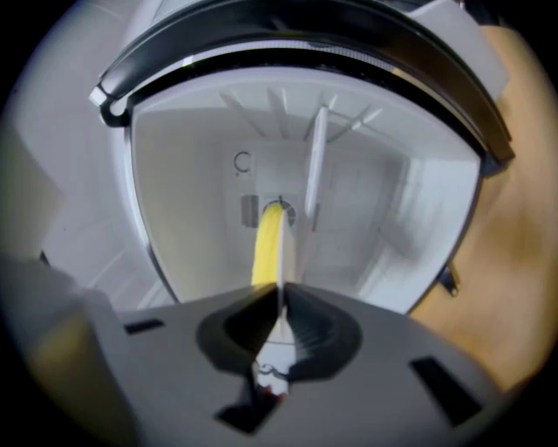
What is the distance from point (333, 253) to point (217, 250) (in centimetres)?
30.5

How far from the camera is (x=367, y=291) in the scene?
0.274 metres

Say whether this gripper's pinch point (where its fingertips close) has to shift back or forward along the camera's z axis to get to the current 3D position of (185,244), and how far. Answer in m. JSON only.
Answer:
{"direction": "forward", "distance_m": 0.080}

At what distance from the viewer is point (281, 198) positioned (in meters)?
0.301

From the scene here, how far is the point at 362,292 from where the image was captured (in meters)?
0.290

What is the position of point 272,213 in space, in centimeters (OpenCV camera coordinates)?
(-1.0, -0.8, 15.4)

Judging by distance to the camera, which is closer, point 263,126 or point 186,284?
point 263,126

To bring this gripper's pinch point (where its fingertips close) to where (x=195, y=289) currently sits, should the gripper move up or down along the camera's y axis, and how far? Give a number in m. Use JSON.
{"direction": "down", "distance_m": 0.081}

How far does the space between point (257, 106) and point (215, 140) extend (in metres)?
0.171

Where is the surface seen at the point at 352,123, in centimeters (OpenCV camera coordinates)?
(7.6, -10.3, 11.1)

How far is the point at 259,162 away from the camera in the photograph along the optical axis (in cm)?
27.4

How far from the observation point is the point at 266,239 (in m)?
0.147

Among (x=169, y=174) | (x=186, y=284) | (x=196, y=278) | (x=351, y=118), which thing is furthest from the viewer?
(x=196, y=278)

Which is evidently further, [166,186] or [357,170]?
[357,170]

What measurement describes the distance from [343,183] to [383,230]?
0.143m

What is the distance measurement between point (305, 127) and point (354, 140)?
0.270ft

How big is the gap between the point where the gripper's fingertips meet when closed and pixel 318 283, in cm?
28.7

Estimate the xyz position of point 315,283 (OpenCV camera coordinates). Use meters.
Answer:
(0.096, 0.175, 0.339)

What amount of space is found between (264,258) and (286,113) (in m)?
0.157

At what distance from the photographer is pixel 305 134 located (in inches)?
7.61

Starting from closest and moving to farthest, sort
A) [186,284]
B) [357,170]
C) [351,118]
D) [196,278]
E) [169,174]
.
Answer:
1. [351,118]
2. [169,174]
3. [186,284]
4. [196,278]
5. [357,170]

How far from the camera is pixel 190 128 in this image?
0.438ft

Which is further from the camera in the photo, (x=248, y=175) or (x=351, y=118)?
(x=248, y=175)

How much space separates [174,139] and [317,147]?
0.567 feet

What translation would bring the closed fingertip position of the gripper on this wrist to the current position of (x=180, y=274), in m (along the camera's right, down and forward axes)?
(-0.156, 0.035, 0.068)

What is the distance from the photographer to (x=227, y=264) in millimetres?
348

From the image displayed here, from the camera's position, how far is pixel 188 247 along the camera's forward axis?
7.70 inches
